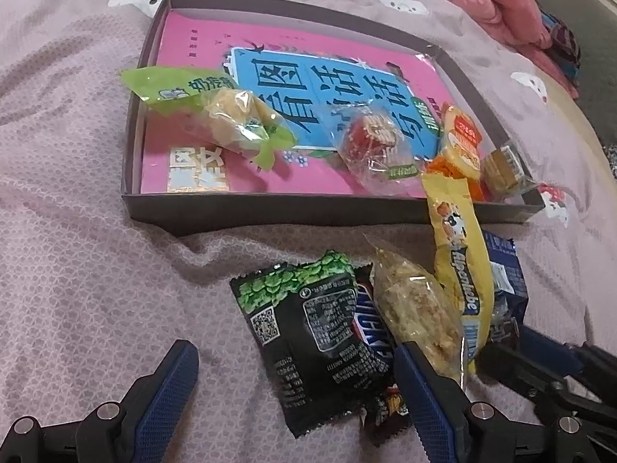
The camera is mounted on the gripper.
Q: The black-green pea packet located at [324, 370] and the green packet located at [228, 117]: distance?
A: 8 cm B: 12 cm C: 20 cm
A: B
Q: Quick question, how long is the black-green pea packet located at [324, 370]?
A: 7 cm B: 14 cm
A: A
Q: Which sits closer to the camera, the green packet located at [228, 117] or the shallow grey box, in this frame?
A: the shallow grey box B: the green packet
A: A
